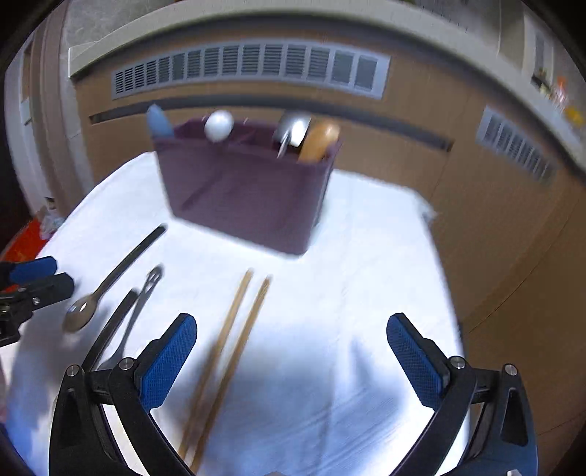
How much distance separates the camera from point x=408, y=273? About 22.8cm.
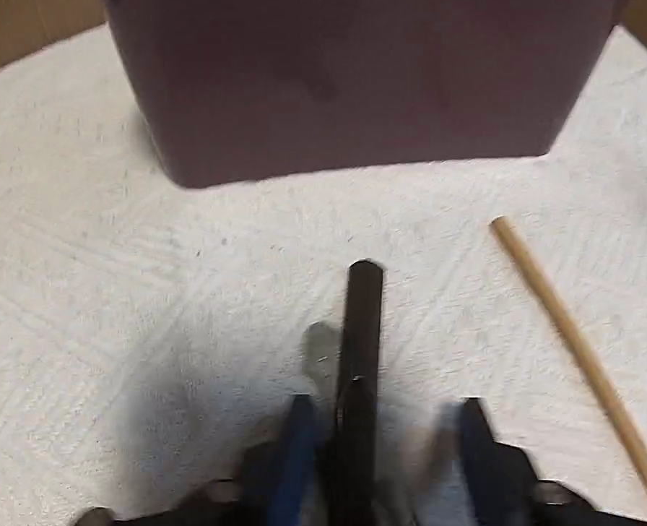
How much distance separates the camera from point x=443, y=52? About 13.3cm.
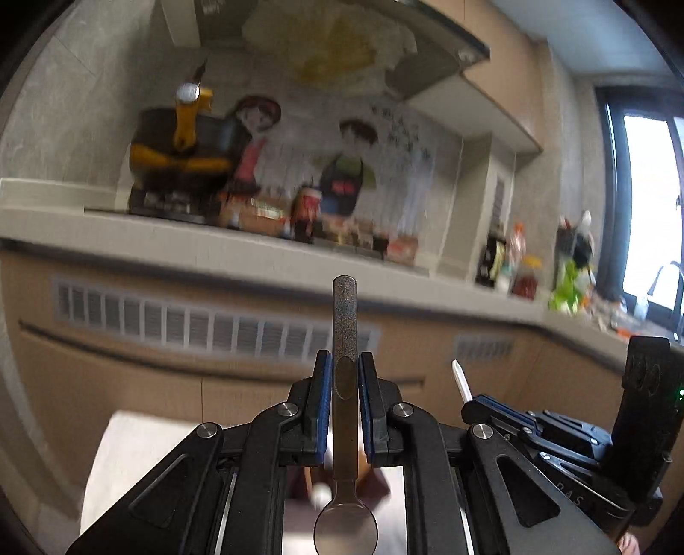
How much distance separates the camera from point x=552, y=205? About 78.9cm.
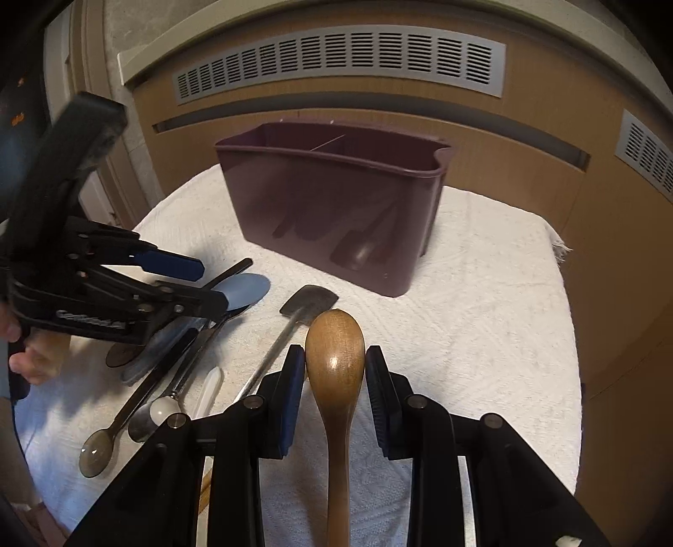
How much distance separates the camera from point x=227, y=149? About 17.3cm.
